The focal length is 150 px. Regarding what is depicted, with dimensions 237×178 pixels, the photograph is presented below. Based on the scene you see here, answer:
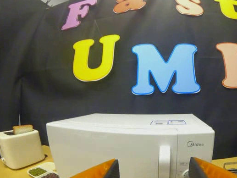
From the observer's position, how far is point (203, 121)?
0.60 meters

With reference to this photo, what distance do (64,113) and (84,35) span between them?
22.34 inches

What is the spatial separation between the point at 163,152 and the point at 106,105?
1.781 ft

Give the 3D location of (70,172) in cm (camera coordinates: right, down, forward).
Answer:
(-14.1, 23.8, 32.4)

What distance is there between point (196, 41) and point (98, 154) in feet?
2.46

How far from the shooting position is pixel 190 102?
2.101ft

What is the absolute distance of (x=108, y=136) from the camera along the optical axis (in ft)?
0.97

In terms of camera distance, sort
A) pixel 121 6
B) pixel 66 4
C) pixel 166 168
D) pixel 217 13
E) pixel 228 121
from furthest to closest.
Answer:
pixel 66 4 > pixel 121 6 > pixel 217 13 > pixel 228 121 > pixel 166 168

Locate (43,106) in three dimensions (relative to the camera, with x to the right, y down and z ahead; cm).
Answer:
(-50.4, 11.7, 90.7)

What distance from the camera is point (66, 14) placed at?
3.415ft

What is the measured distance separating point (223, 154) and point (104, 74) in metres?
0.78

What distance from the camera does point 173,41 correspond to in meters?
0.73

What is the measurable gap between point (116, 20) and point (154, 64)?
437 millimetres

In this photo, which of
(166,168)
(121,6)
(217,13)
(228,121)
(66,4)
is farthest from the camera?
(66,4)

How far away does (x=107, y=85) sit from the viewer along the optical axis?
79.1cm

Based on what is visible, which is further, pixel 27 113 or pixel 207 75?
pixel 27 113

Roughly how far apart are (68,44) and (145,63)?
55.8 centimetres

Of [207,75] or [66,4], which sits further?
[66,4]

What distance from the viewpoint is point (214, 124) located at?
0.57m

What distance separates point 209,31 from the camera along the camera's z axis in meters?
0.67

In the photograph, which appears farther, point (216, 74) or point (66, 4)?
point (66, 4)

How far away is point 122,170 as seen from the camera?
11.07 inches

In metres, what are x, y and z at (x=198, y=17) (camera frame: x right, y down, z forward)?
(0.439, -0.513, 0.712)
